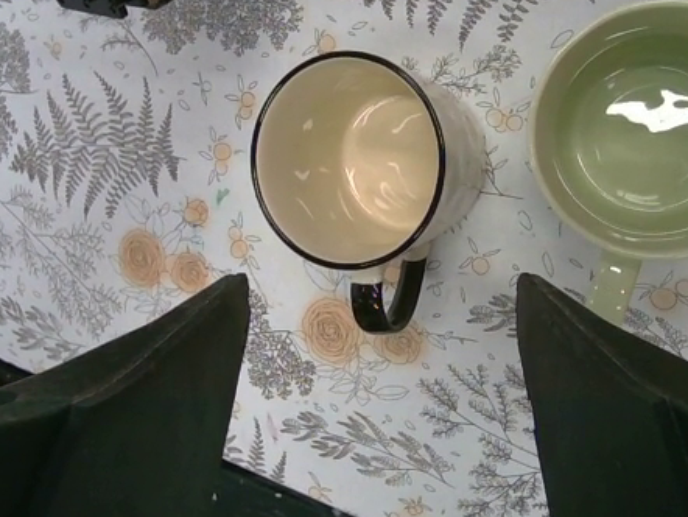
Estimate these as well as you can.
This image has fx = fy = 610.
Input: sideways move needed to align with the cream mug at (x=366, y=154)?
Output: 10 millimetres to the left.
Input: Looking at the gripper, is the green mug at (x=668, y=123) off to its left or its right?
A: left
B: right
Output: B
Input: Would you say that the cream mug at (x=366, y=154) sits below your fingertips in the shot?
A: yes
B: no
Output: B
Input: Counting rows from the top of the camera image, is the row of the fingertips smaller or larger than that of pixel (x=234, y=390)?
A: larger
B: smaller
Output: B
